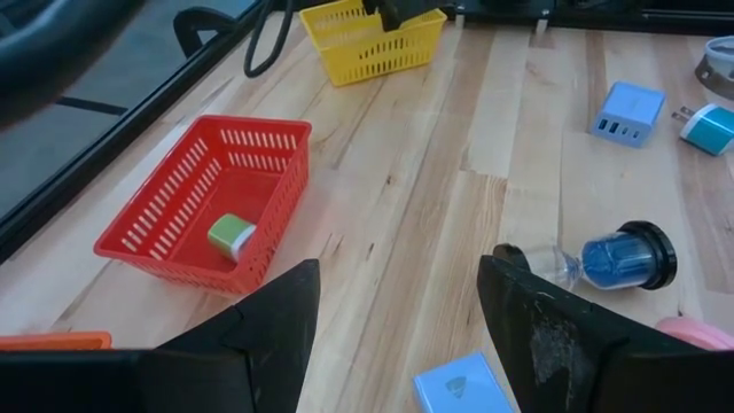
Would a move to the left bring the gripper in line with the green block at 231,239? yes
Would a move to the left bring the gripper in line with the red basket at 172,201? yes
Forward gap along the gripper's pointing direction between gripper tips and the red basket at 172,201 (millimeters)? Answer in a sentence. To be level with the red basket at 172,201, the gripper must still advance 198 mm.
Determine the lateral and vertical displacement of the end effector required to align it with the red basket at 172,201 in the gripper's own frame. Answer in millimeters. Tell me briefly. Move 177 mm left and 44 mm down.
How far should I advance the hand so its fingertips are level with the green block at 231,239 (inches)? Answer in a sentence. Looking down the gripper's axis, the fingertips are behind the green block at 231,239 by 6.2 in.
